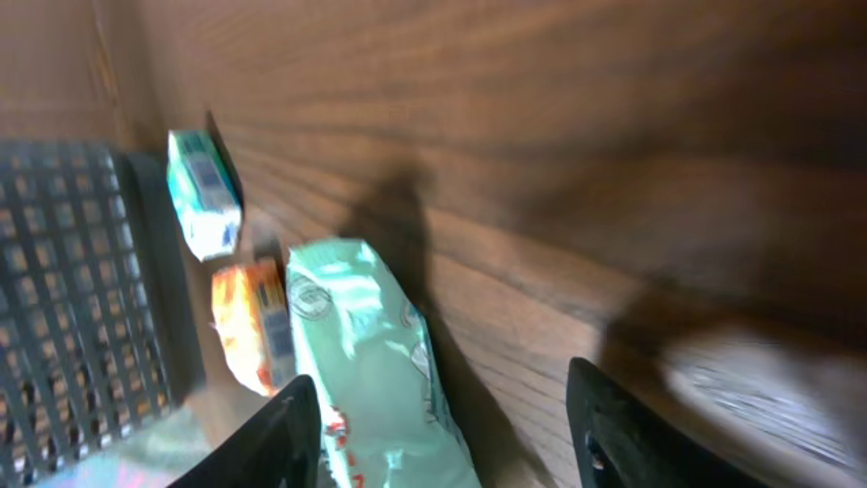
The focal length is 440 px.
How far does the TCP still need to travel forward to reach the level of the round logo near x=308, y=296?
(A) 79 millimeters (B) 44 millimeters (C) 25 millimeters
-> (B)
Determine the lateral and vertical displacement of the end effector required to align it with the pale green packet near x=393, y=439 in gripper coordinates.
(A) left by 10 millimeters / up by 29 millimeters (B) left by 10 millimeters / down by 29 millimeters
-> (B)
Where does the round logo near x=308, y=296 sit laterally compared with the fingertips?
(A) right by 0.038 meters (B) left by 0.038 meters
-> (B)
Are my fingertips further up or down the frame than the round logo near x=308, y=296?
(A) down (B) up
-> (A)
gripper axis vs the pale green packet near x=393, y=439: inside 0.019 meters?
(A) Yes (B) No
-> (B)
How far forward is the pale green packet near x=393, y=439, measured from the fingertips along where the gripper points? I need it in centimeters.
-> 1.6 centimeters.
